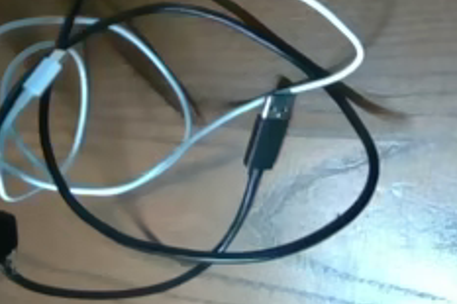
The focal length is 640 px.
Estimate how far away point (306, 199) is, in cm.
31.7
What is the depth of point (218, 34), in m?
0.317
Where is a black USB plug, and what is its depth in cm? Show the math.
Pixel: (271, 122)
Edge pixels: (254, 171), (282, 93)
Apparent size = sqrt((282 - 254)^2 + (171 - 93)^2) = 83 px
Actual size ≈ 4.2 cm
Depth = focal length * actual size / apparent size = 640 * 4.2 / 83 = 32.4 cm
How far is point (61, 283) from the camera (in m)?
0.387
